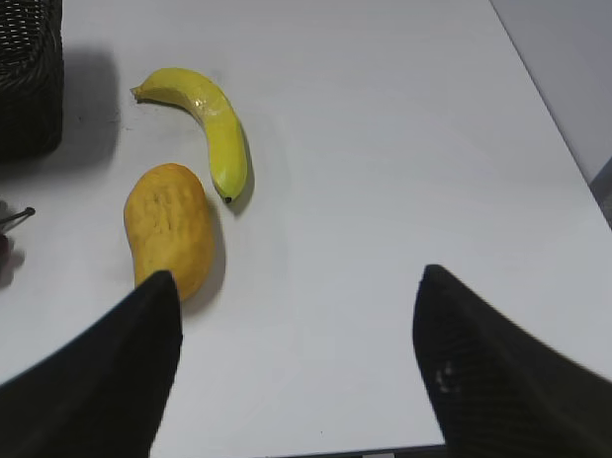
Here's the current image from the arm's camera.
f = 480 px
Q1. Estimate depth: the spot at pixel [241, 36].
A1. Roughly 53.9 cm

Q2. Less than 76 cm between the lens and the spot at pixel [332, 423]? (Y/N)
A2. Y

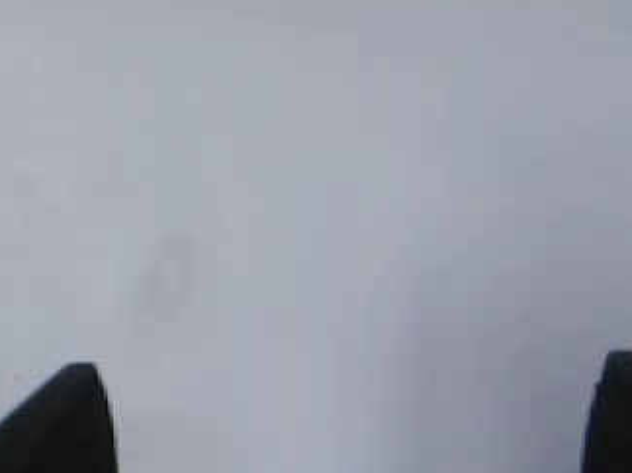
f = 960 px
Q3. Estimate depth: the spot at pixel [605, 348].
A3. Roughly 38.6 cm

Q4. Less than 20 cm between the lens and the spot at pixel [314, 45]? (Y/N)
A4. N

